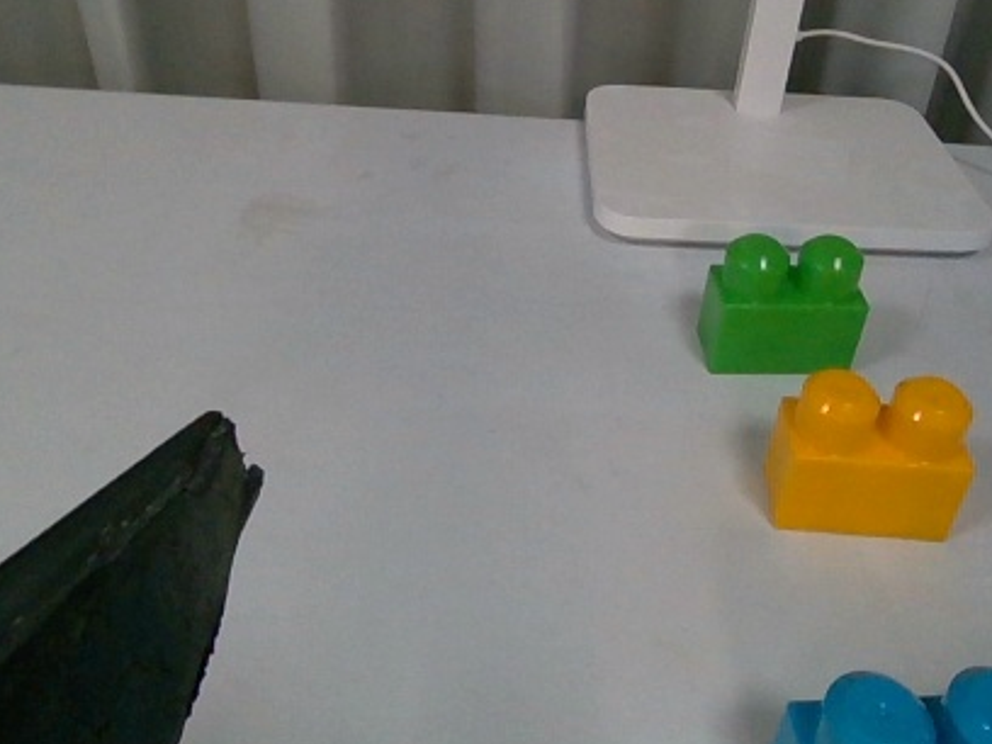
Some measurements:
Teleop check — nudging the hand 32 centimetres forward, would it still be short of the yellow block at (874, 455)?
no
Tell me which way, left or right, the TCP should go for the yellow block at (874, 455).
right
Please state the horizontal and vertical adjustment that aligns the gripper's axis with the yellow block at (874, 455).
10.3 centimetres to the right and 15.4 centimetres down
